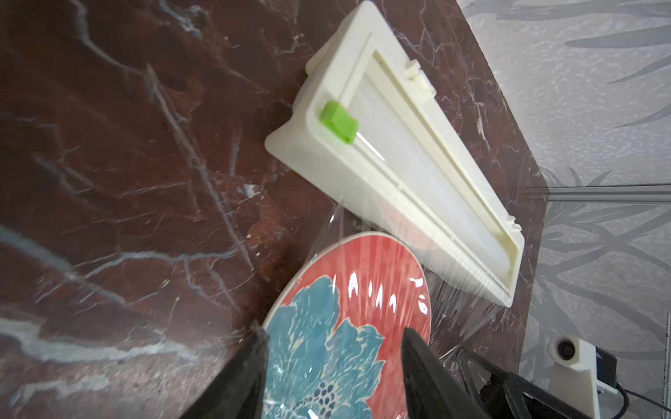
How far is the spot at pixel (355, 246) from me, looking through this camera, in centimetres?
22.0 cm

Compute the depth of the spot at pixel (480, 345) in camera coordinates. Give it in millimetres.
432 mm

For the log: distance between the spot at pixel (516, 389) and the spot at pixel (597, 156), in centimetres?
62.6 cm

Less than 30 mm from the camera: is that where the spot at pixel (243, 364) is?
no

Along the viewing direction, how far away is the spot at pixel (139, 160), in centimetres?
14.1 cm

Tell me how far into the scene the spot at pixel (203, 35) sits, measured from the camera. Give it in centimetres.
15.7 cm

